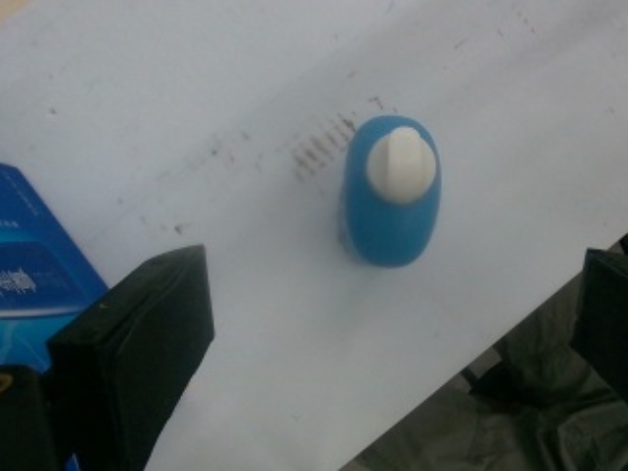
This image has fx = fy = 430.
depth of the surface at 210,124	40 centimetres.
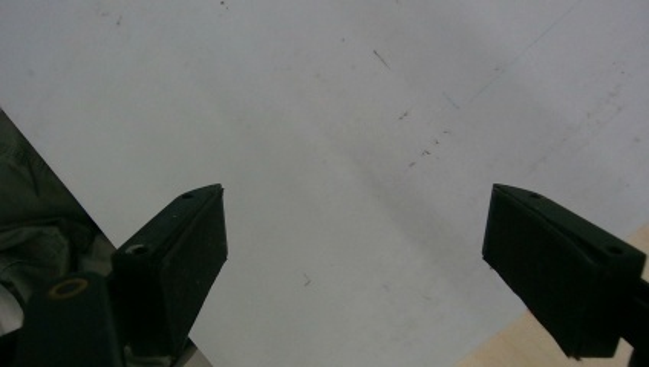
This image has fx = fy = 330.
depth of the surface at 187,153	24 centimetres.
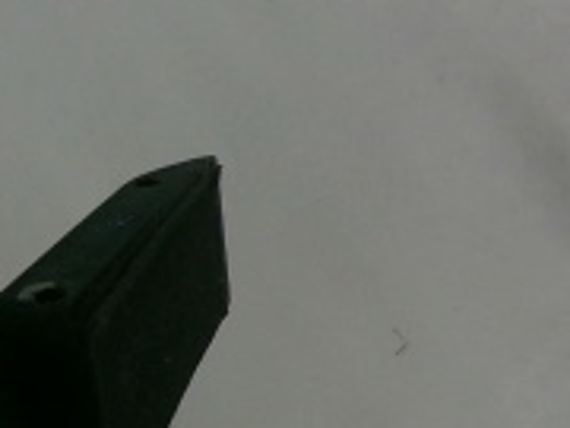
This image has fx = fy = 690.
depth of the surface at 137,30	23 centimetres.
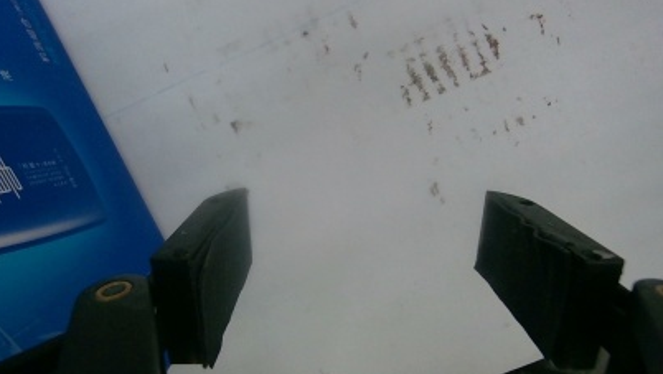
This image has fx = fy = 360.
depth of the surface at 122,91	23 centimetres.
